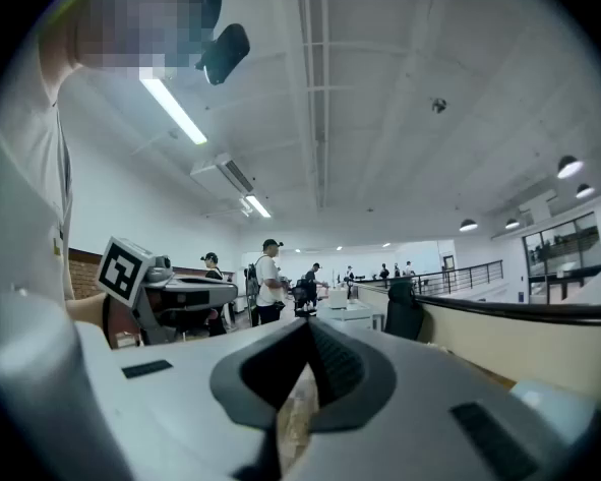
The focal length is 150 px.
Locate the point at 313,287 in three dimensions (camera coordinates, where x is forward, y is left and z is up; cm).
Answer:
(371.9, -32.3, -116.6)

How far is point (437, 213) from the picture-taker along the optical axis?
158.23 inches

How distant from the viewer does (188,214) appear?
3.26m

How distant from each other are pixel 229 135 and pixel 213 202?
228.3 cm

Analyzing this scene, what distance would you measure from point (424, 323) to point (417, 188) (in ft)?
14.33

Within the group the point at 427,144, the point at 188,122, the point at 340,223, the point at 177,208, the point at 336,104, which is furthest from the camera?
the point at 340,223

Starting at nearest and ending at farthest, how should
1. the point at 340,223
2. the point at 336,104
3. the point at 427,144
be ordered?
1. the point at 336,104
2. the point at 427,144
3. the point at 340,223

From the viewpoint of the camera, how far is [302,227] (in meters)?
4.89

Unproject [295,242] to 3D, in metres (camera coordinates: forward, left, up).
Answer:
(4.857, 0.163, -0.066)

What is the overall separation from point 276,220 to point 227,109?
11.753ft

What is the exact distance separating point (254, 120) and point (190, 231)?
2850 mm

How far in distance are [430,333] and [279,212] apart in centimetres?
480.2

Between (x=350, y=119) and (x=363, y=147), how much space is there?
0.74 metres

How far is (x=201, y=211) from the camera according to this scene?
3.69 meters

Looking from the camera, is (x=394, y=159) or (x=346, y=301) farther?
(x=394, y=159)

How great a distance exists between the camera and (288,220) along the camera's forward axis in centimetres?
501.1

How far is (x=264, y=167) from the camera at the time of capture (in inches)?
119.32

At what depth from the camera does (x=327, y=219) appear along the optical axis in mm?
4779

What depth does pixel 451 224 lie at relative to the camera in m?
3.87

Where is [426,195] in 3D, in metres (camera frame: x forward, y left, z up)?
(3.792, -3.882, 1.390)

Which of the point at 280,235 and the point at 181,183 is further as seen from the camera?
the point at 280,235

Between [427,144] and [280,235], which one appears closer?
[427,144]

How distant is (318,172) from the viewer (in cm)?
319.1
